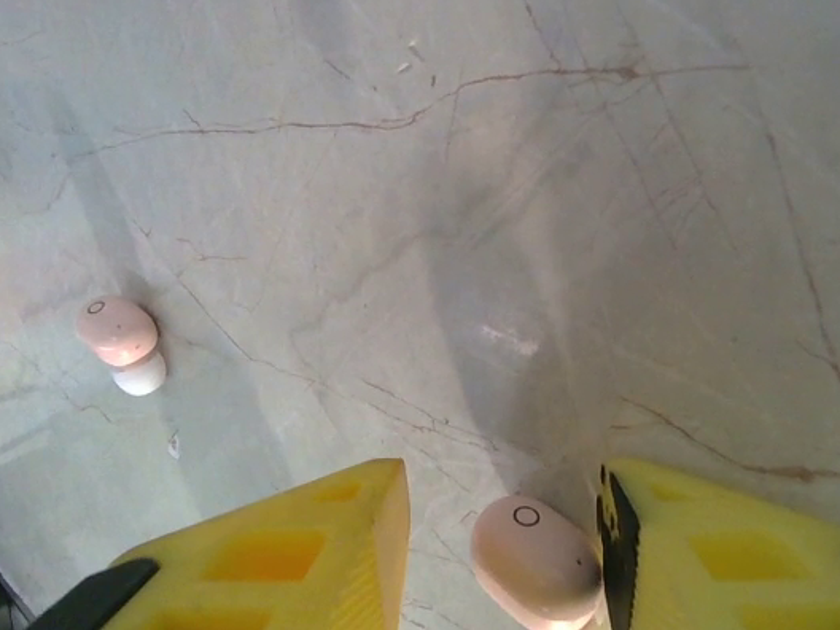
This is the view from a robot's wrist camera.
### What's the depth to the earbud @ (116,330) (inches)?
6.0 inches

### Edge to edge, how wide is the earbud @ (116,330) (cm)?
1.4 centimeters

